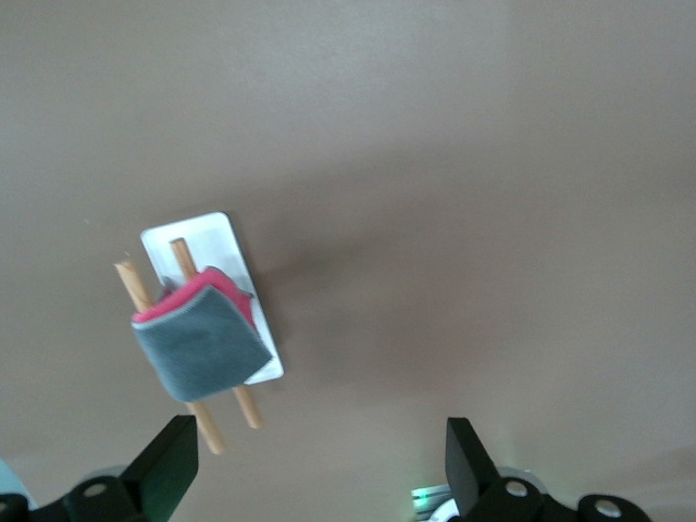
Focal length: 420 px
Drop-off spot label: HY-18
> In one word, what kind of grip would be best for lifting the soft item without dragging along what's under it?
Gentle
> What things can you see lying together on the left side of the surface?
A cloth, two wooden sticks, a white flat object
> Determine the additional camera distance of the surface at 101,452 over the towel at 202,344.
19.5 cm.
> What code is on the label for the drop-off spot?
HY-18
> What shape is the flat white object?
It is a rectangle with rounded corners.
> Camera-to-surface at 442,85 range?
46.2 cm.
